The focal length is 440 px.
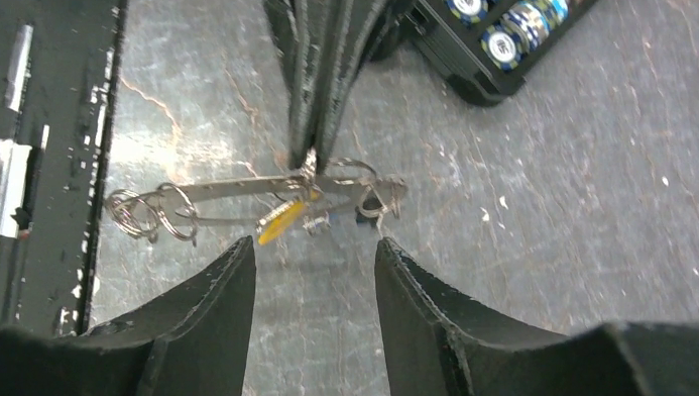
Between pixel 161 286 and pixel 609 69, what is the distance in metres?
0.50

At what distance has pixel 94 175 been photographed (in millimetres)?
322

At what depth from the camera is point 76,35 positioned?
33.3cm

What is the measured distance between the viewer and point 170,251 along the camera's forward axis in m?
0.33

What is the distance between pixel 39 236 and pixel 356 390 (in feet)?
0.89

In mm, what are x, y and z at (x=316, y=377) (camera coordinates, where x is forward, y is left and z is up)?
(346, 27, -143)

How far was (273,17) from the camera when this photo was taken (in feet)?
0.55

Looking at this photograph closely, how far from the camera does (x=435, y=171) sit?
1.338 ft

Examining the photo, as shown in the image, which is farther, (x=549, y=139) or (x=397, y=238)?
(x=549, y=139)

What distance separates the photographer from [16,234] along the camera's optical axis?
299mm

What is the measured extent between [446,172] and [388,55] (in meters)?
0.12

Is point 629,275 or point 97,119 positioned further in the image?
point 629,275

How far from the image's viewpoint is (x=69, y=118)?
32.3cm

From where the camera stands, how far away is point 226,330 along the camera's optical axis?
98 mm

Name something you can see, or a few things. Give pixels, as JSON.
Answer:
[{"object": "keyring", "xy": [227, 193]}, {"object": "yellow-orange key", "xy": [282, 220]}]

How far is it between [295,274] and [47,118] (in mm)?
227

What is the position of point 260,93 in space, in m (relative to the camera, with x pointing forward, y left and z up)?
(0.372, 0.077, 0.090)

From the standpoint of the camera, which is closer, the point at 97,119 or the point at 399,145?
the point at 97,119
